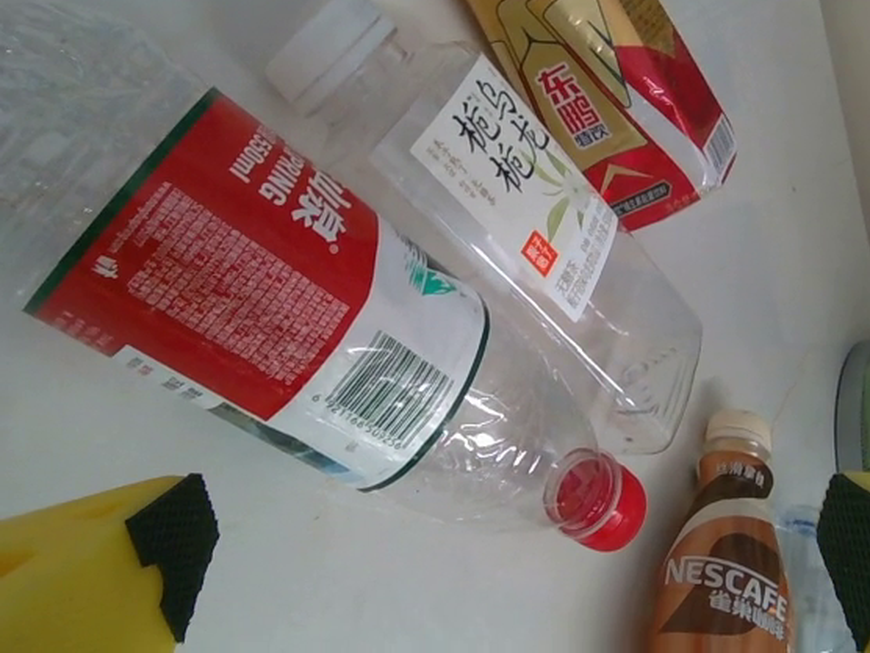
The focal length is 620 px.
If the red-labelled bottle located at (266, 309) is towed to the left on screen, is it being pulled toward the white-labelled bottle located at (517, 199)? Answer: No.
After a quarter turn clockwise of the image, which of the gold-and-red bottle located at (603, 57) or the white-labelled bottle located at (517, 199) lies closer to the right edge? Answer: The gold-and-red bottle.
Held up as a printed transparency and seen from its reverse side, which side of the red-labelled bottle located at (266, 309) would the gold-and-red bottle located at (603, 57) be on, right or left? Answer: Left.
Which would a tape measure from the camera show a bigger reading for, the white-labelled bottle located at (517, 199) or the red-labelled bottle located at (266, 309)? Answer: The white-labelled bottle.
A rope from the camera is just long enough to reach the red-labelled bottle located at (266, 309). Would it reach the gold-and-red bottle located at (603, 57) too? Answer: No.
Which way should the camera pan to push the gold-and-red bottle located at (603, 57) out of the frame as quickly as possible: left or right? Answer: Left.
